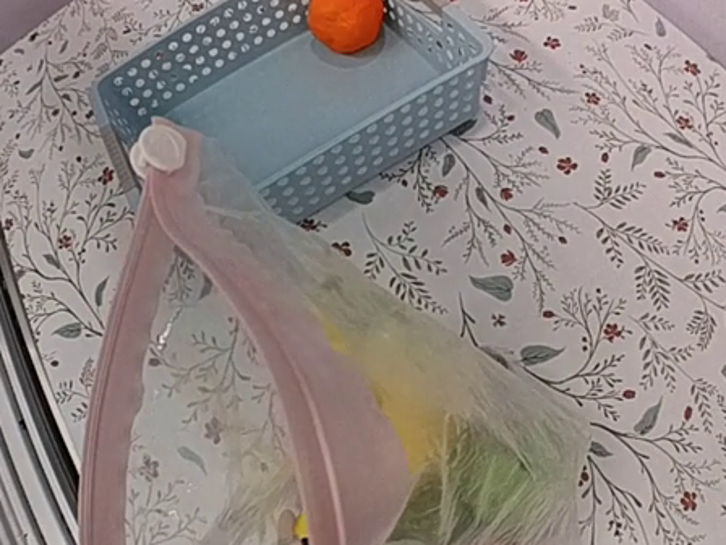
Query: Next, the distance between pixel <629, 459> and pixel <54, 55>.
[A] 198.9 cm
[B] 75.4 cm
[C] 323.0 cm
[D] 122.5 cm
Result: [B]
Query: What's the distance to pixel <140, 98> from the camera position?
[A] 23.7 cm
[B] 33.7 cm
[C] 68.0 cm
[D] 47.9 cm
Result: [D]
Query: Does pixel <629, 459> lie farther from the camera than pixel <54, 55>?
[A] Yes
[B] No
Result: [B]
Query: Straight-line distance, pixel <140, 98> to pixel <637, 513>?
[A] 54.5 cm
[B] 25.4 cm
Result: [A]
